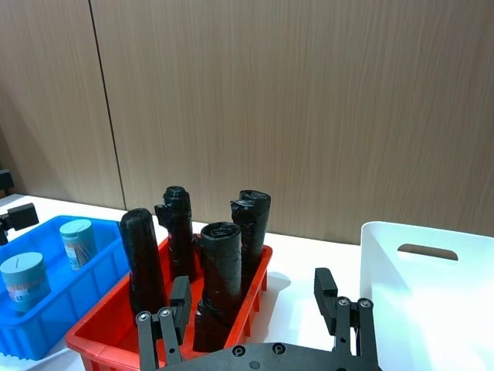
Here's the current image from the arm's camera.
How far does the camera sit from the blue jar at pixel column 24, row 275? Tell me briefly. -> Approximately 0.395 m.
